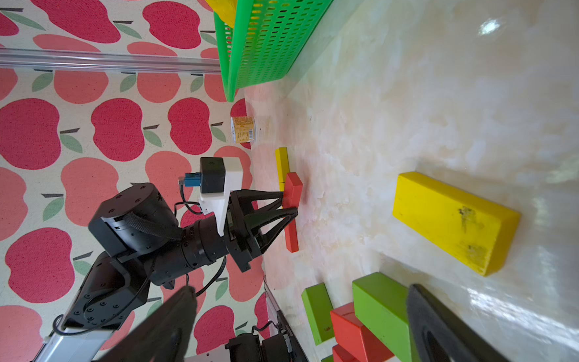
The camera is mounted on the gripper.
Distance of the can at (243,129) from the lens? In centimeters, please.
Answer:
64.5 cm
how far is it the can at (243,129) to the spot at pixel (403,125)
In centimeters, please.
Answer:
54.7 cm
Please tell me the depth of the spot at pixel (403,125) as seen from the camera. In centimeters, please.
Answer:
15.3 cm
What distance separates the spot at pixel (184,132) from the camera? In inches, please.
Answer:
31.4 in
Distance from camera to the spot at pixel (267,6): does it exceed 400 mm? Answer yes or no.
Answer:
No
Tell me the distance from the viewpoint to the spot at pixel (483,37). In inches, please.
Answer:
4.0 in
